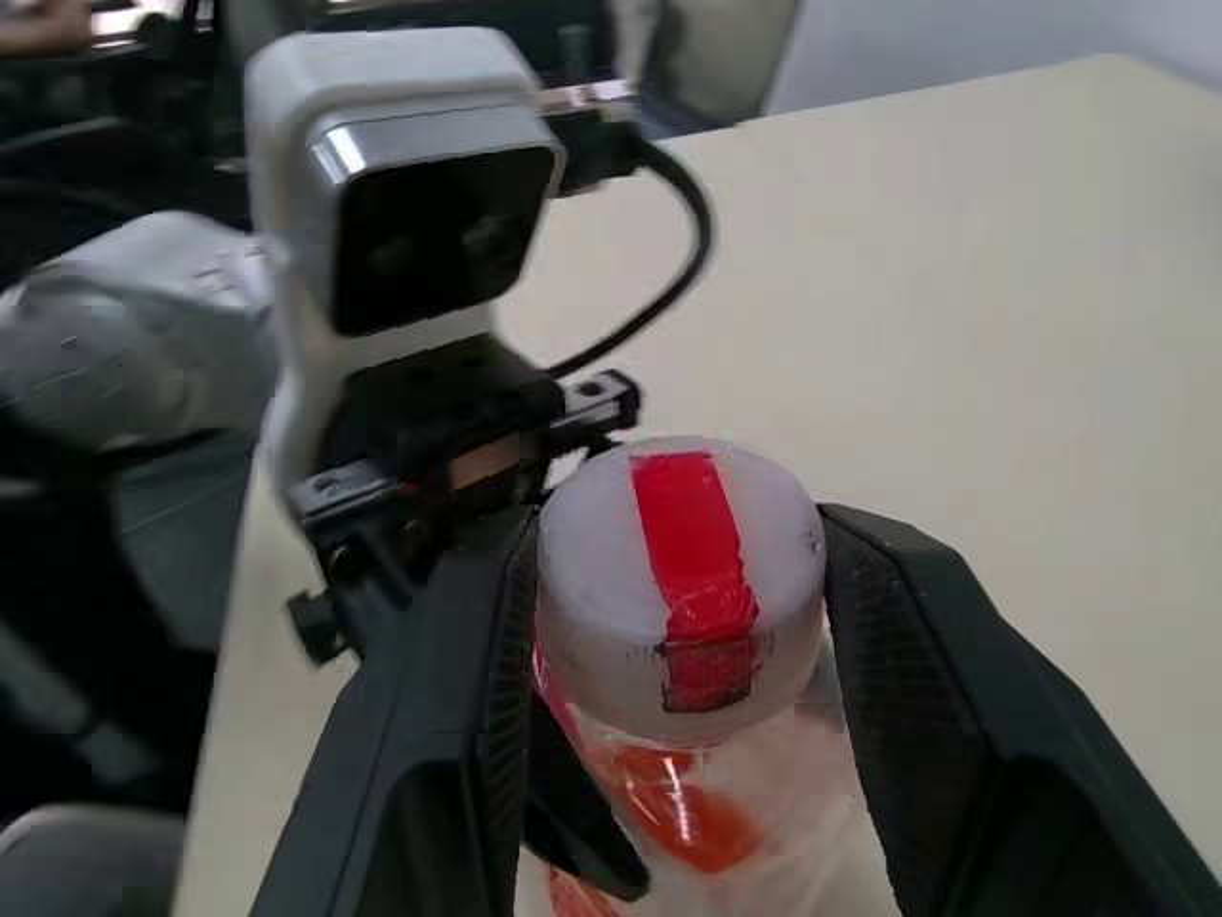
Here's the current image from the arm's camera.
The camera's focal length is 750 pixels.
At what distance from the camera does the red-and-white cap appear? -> 4 inches.
